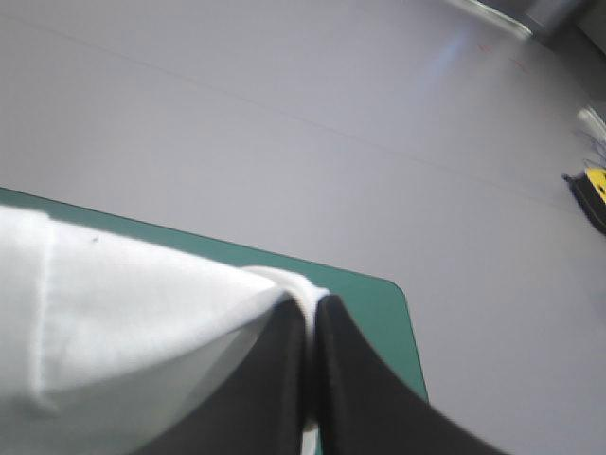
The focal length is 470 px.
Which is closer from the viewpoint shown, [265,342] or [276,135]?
[265,342]

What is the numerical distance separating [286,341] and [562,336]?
998 millimetres

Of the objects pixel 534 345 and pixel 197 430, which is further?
pixel 534 345

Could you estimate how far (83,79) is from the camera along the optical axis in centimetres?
79.5

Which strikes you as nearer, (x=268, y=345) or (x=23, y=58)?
(x=268, y=345)

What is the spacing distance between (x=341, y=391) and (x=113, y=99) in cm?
81.7

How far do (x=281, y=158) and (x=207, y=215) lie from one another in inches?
9.16

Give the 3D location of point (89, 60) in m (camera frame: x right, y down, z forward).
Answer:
(-0.377, -0.257, 0.836)

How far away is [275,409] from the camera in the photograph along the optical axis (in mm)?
71

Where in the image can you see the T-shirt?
[115, 323]

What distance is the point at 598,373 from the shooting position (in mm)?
894

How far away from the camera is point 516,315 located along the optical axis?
0.90 metres

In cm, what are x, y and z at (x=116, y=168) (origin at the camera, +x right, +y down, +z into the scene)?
(-27.5, -5.5, 69.7)

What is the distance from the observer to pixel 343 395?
0.07 m

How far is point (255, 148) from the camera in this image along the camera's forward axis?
880mm

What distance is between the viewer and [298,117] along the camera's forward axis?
3.357 ft

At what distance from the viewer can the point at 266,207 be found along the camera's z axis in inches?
30.84

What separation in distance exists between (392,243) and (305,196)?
0.614 feet
